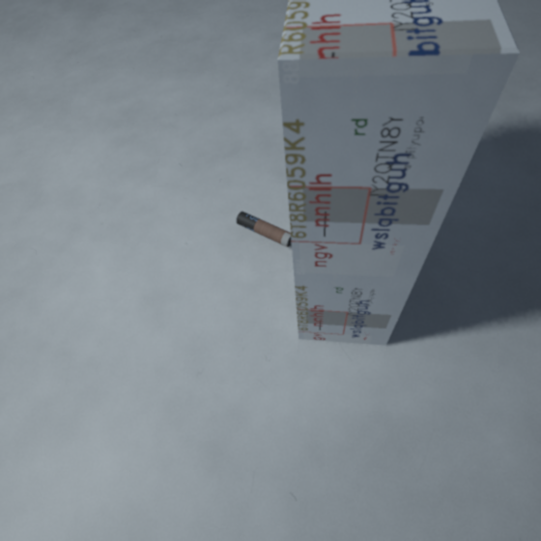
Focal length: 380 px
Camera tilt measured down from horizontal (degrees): 57
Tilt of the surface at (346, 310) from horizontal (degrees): 90
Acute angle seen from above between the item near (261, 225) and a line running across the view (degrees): 33
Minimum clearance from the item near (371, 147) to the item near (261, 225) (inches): 0.3
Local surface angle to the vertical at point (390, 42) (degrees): 90
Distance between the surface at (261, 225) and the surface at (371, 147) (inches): 6.5
